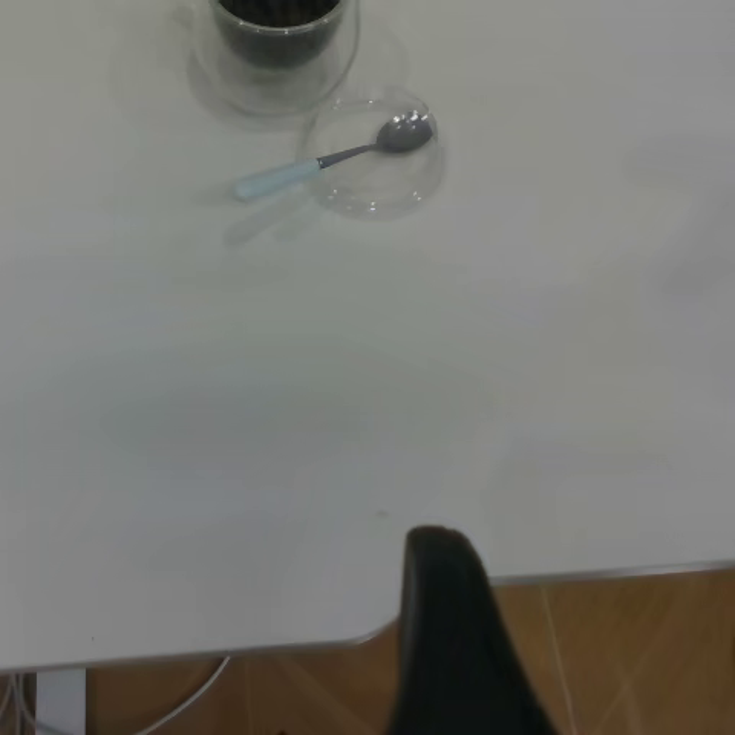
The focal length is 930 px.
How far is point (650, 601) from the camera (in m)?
1.27
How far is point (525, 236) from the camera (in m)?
0.56
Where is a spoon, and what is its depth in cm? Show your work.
Position in the image: (403, 133)
Endpoints: (233, 191), (431, 125)
Size in the image = √((431 - 233)² + (191 - 125)²) = 209 px
Actual size ≈ 12.9 cm
Depth = focal length × actual size / size in the image = 930 × 12.9 / 209 = 57.4 cm
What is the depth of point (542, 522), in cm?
48.5
